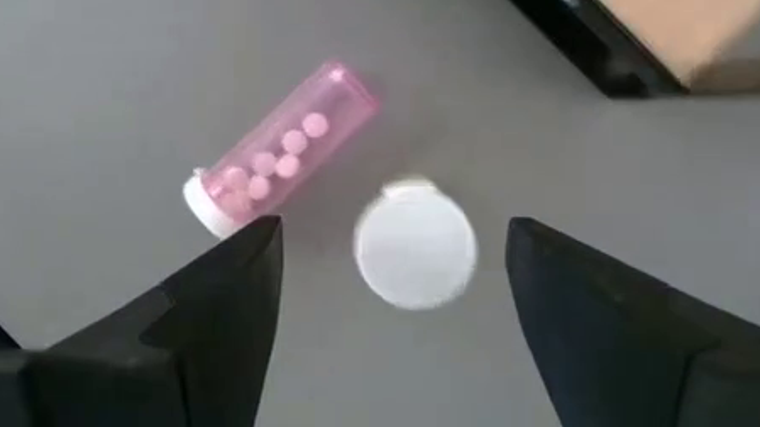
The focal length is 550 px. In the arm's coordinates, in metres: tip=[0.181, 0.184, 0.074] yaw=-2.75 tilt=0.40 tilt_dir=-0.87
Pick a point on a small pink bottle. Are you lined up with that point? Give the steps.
Small pink bottle: at (237, 190)
Going straight down, the gripper lands at: (399, 233)
Offset right in the image ≈ -0.052 m
Offset up in the image ≈ 0.007 m
Image right, in the arm's axes = (cos(yaw), sin(yaw)) = (cos(-2.75), sin(-2.75)) = (-0.924, -0.382)
Image up, in the arm's axes = (-sin(yaw), cos(yaw)) = (0.382, -0.924)
Move = offset right × image right + offset up × image up = -0.052 × (-0.924, -0.382) + 0.007 × (0.382, -0.924) = (0.051, 0.013) m
New position = tip + move = (0.181, 0.184) + (0.051, 0.013) = (0.232, 0.197) m
Distance to move = √(0.051² + 0.013²) = 0.053 m
Lined up (within 0.02 m)? 0.053 ≥ 0.02, so no
